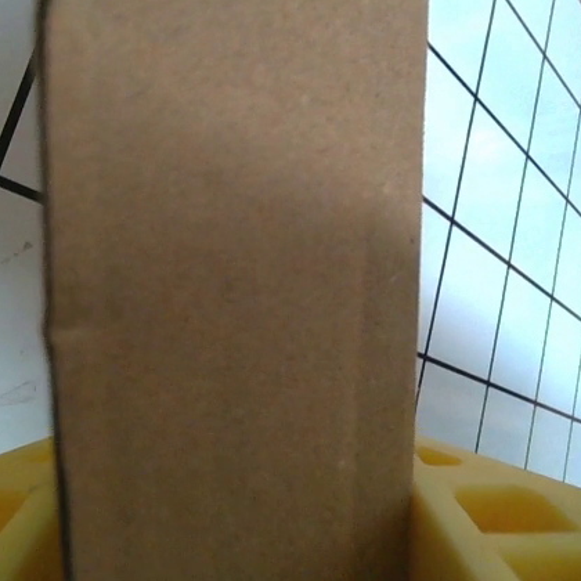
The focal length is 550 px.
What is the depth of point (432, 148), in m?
0.373
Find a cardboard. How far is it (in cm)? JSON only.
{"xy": [233, 67], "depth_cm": 5.6}
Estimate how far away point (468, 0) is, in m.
0.402
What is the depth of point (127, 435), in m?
0.057
